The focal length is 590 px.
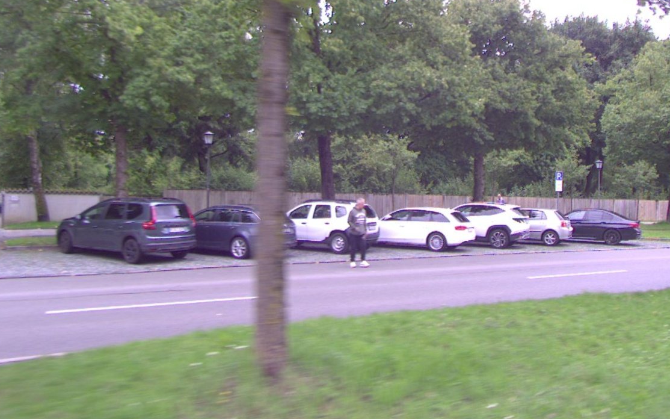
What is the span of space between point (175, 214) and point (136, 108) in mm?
5896

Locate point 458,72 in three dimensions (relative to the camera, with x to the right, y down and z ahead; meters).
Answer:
(4.25, -4.51, 19.93)

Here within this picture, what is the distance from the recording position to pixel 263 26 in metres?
3.83

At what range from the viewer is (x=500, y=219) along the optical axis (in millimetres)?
21628

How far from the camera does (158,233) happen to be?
15.9m

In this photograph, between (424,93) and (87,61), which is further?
(424,93)

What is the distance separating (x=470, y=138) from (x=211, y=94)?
1248 centimetres

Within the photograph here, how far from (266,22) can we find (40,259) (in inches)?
540

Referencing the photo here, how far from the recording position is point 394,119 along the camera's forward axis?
22156mm

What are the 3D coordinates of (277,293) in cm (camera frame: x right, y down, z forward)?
(-90, 129, 964)

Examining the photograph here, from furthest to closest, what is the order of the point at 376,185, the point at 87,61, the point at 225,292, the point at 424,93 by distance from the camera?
the point at 376,185, the point at 424,93, the point at 87,61, the point at 225,292

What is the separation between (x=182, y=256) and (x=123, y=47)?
6.90m

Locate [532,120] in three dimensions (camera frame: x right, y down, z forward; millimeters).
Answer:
(8155, -3510, 23888)

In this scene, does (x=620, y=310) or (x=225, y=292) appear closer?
(x=620, y=310)

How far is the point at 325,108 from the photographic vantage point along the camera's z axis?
18779 millimetres

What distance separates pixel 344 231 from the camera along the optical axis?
746 inches

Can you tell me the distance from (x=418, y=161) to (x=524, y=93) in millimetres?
23257

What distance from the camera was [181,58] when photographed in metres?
16.9

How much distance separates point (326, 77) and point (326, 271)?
28.1ft

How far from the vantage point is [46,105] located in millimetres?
20131

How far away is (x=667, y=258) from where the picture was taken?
1581cm

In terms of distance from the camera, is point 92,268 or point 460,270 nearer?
point 460,270

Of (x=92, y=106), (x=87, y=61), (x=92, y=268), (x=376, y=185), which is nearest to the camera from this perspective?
(x=92, y=268)
